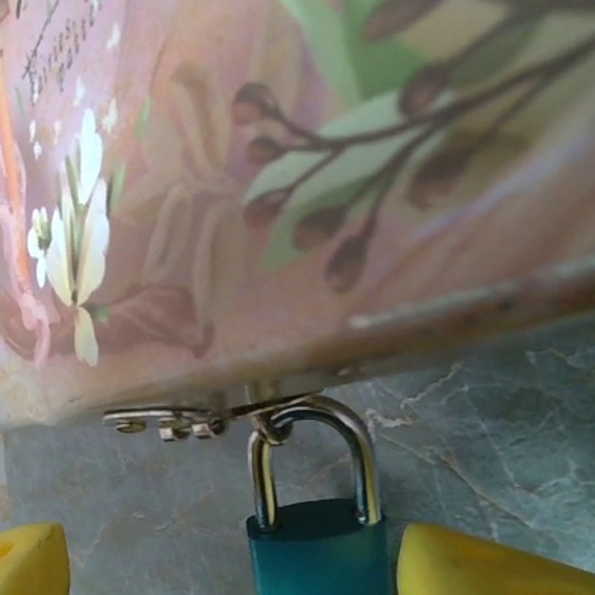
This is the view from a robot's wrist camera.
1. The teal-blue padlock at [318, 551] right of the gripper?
yes
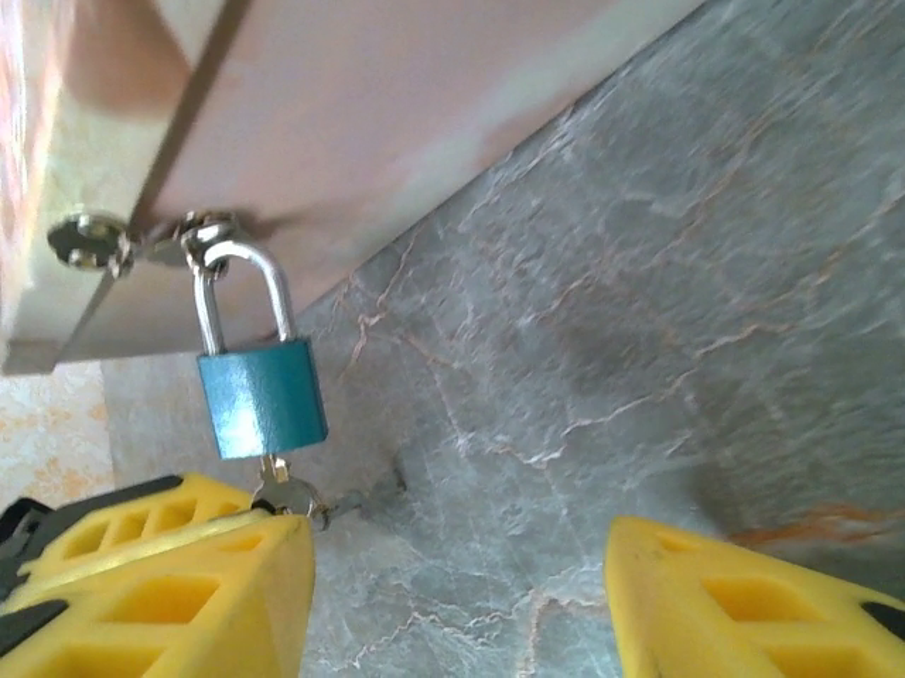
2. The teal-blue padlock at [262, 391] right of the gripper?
no
